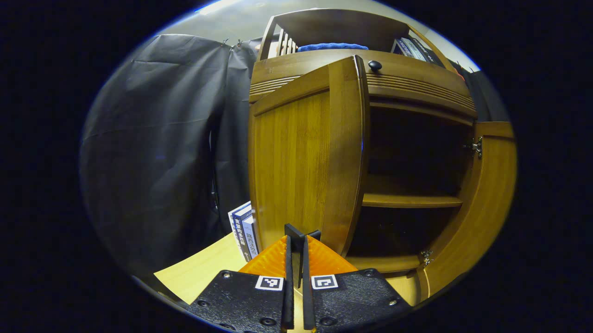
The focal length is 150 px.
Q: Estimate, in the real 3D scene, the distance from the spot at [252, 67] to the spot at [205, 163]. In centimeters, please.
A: Roughly 64.9 centimeters
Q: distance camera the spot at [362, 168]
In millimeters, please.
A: Roughly 104 millimeters
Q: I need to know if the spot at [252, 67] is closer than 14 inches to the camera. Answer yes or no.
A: No
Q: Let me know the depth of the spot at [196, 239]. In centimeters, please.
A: Roughly 56.5 centimeters
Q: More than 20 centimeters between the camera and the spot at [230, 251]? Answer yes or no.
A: Yes
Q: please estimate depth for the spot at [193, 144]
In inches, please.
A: Roughly 20.1 inches
